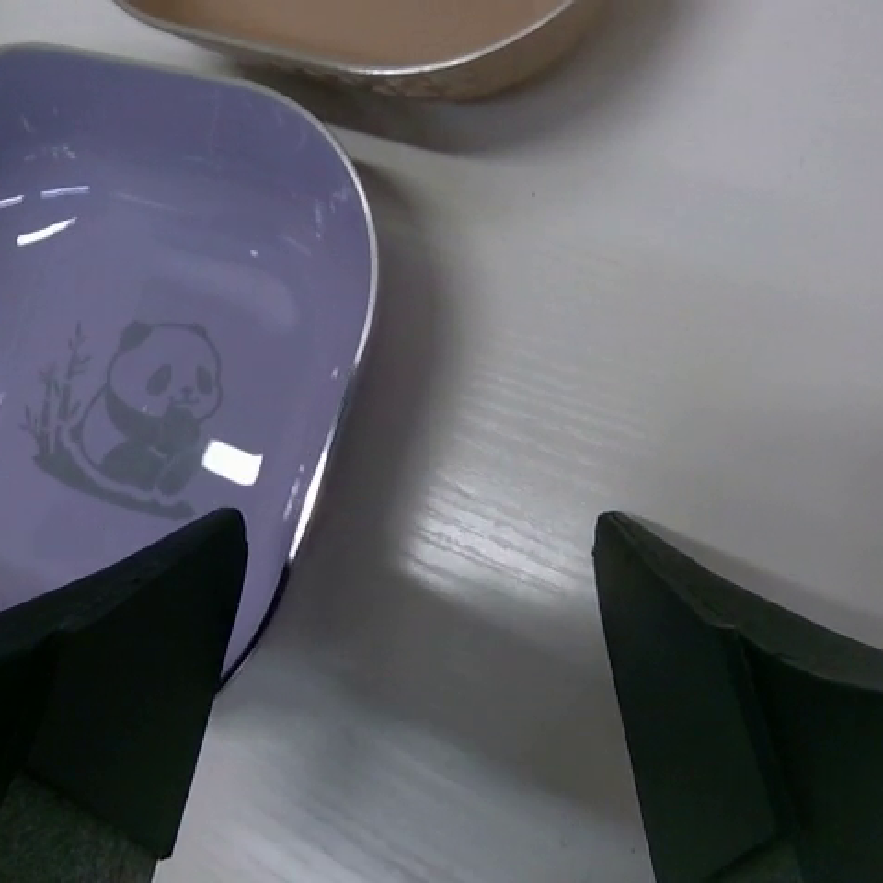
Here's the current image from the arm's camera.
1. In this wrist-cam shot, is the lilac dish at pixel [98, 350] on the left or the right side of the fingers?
The lilac dish at pixel [98, 350]? left.
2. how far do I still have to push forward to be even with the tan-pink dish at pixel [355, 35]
11.5 cm.
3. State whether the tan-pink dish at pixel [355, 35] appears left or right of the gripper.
Left, as far as I can tell.
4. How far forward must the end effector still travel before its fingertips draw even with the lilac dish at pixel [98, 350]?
About 5.8 cm along the axis.
